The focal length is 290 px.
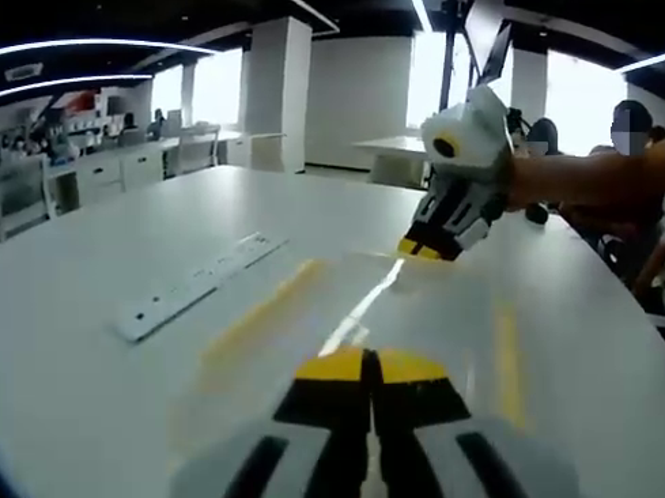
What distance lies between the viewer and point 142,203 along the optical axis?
59.4cm

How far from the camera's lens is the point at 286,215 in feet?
1.79

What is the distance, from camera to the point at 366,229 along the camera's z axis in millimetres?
497

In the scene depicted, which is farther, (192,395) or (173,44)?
(173,44)

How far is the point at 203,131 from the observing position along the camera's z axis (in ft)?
7.50

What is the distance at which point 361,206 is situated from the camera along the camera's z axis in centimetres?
62.2

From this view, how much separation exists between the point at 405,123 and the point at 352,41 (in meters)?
1.93

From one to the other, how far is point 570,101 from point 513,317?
5.45 meters

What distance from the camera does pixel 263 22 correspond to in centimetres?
350.8

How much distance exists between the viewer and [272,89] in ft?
12.77

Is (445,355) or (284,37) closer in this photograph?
(445,355)

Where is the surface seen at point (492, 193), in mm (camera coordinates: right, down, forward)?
(143, -47, 224)

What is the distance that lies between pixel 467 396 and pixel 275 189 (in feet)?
2.15

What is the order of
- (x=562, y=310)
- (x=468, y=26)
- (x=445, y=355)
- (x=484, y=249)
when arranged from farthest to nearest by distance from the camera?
1. (x=468, y=26)
2. (x=484, y=249)
3. (x=562, y=310)
4. (x=445, y=355)

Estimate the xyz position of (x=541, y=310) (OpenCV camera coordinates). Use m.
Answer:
(0.243, 0.081, 0.268)

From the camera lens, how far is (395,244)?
44.4 centimetres

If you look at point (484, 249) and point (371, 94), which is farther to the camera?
point (371, 94)

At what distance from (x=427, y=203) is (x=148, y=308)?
31.6cm

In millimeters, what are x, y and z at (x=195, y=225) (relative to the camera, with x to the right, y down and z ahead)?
(-255, -38, 485)

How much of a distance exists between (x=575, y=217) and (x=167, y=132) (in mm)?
5025

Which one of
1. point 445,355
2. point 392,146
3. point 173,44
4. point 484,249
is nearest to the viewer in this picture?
point 445,355

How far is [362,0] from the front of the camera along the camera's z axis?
119.99 inches

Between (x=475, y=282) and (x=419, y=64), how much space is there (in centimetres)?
509.5
